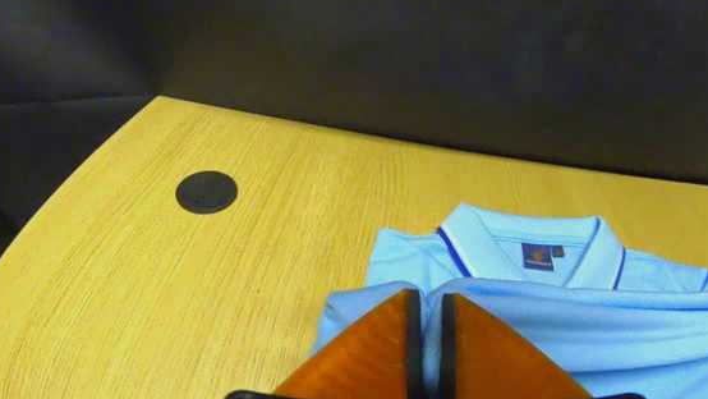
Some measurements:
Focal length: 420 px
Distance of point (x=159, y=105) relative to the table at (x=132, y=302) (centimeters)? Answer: 26 cm.
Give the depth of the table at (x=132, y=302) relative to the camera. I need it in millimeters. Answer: 252 mm.
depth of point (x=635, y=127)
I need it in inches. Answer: 13 in.
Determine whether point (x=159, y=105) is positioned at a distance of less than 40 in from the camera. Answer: Yes.
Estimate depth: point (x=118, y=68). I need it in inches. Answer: 14 in.
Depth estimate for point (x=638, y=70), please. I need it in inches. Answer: 11 in.
